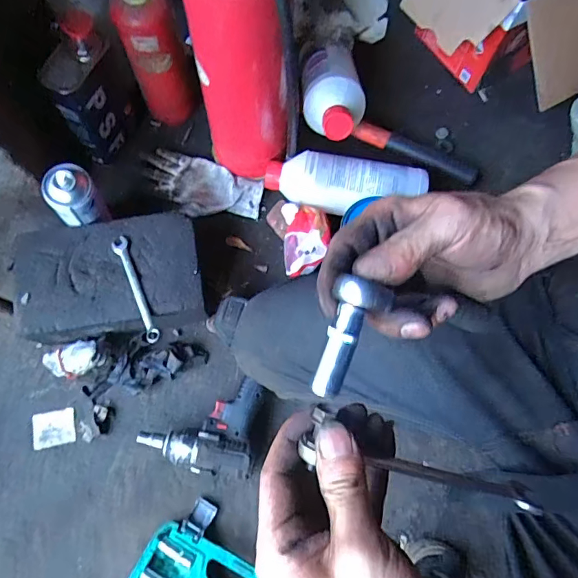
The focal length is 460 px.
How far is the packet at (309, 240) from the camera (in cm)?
73.4
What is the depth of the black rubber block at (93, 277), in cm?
69.6
